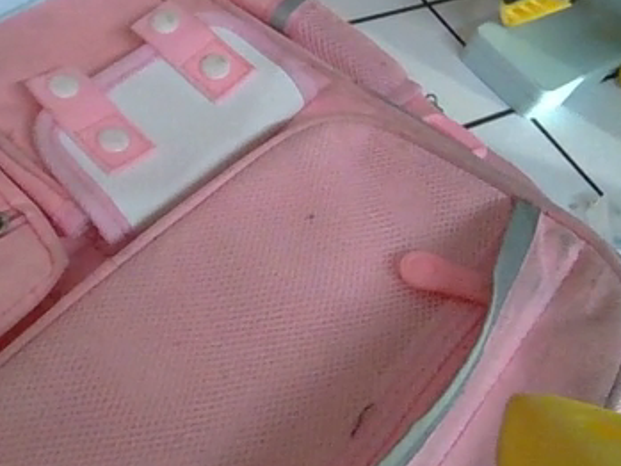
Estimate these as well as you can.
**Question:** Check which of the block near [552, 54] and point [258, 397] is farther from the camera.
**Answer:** block near [552, 54]

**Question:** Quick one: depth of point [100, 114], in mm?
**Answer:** 274

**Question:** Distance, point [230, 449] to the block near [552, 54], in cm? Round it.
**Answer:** 36

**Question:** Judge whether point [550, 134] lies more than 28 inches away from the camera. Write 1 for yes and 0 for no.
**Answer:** 0

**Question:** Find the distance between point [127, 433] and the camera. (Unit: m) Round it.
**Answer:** 0.20

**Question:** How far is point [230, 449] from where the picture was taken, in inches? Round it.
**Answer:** 8

